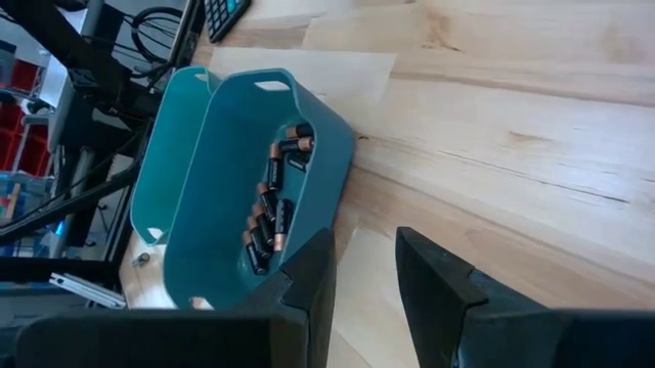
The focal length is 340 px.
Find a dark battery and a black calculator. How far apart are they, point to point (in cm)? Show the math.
Dark battery: pixel (285, 208), depth ~ 30.9 cm
Black calculator: pixel (223, 19), depth ~ 53.5 cm
Difference in the image plane ~ 31.8 cm
Depth difference = 53.5 - 30.9 = 22.6 cm
Straight-line distance = sqrt(difference in the image plane**2 + depth difference**2) = sqrt(31.8**2 + 22.6**2) = 39.0 cm
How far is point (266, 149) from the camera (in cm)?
34.8
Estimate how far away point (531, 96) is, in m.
0.19
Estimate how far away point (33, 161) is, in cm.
346.1
